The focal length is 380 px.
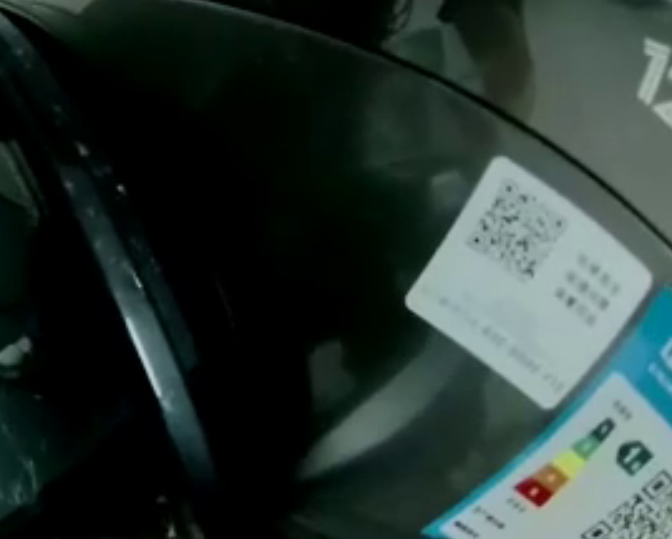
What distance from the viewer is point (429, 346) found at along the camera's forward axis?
7.6 cm

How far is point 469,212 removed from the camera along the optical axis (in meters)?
0.068

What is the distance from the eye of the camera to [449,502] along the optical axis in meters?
0.082

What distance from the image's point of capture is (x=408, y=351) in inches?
3.05

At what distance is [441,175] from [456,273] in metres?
0.016

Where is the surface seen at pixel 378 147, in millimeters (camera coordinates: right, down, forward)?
(8, -21, 70)

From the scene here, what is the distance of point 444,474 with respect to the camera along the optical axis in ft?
0.264

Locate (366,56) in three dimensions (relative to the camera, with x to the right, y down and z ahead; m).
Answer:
(0.007, -0.037, 0.068)

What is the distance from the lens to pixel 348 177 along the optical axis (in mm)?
72

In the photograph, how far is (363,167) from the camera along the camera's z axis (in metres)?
0.072

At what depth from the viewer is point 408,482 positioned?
0.274 ft

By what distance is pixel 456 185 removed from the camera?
0.068 metres

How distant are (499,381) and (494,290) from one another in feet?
0.055

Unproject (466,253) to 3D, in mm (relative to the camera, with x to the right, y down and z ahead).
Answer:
(22, -3, 69)
